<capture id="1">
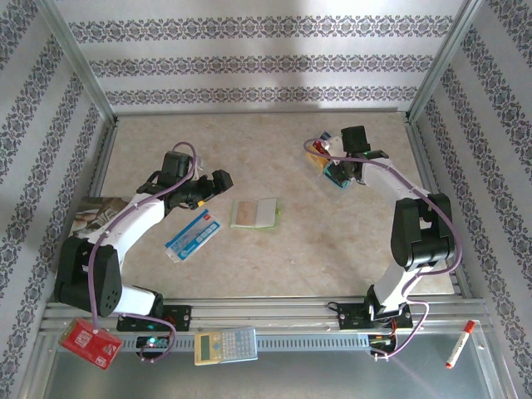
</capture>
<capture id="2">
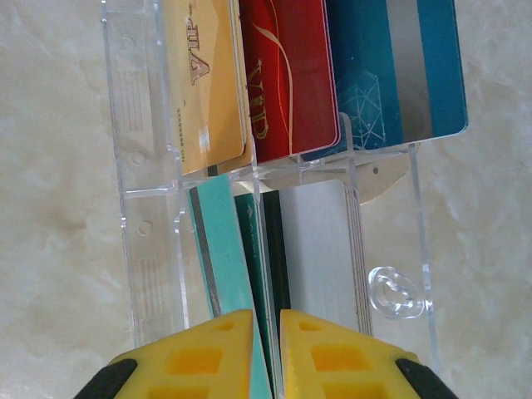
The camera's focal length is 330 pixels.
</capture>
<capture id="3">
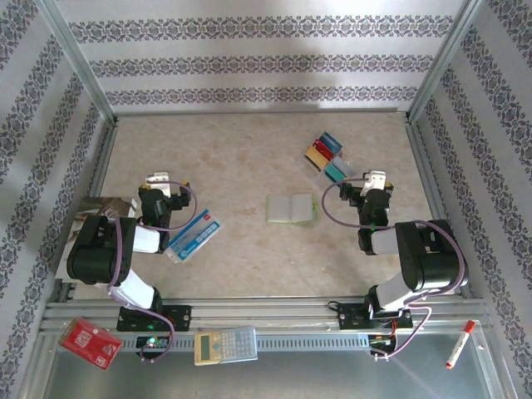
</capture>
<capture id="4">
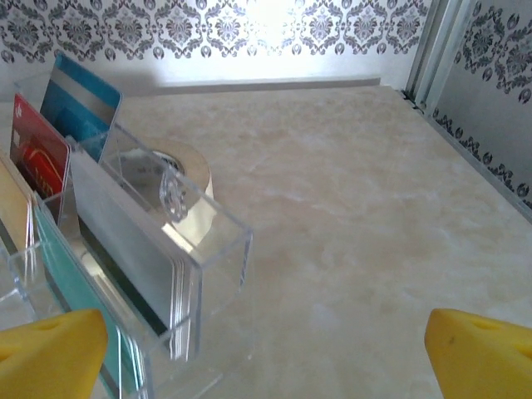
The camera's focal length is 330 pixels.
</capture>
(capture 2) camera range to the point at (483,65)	241 mm
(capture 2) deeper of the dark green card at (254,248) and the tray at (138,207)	the tray
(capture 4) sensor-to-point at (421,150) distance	334 mm
